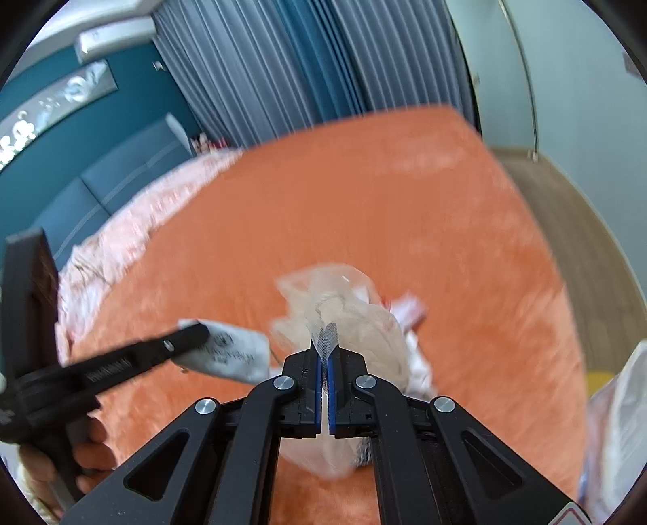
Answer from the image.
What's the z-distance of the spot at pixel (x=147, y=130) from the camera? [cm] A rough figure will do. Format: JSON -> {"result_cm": 136}
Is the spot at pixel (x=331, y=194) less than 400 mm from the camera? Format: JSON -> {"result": false}
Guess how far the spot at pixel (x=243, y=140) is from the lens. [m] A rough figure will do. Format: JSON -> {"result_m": 1.97}
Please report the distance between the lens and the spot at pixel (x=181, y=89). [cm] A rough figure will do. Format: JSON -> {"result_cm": 163}
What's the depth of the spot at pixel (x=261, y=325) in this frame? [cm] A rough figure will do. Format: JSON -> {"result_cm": 40}
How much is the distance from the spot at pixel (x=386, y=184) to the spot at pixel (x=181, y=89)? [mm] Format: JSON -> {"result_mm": 2409}
